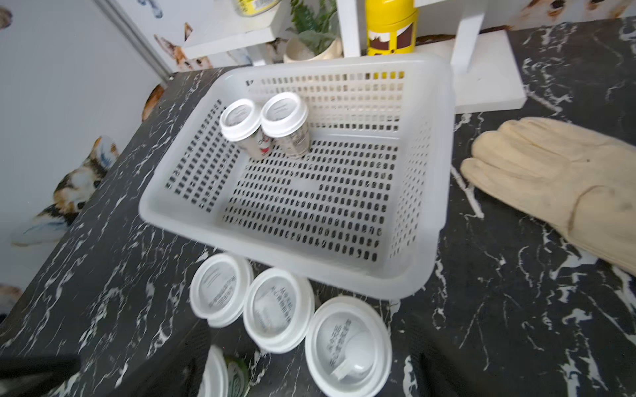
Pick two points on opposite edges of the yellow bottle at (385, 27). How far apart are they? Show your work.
Physical size: about 6.9 cm
Edges: (367, 27), (416, 27)
Size in pixels = 416 - 367 = 49 px
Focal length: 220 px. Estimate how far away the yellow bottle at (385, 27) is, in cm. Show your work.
Depth = focal length * physical size / size in pixels = 220 * 6.9 / 49 = 31.0 cm
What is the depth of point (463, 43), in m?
0.311
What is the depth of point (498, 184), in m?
0.263
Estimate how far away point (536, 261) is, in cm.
23.2
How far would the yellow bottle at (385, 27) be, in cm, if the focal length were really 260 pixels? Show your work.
Depth = focal length * physical size / size in pixels = 260 * 6.9 / 49 = 36.6 cm
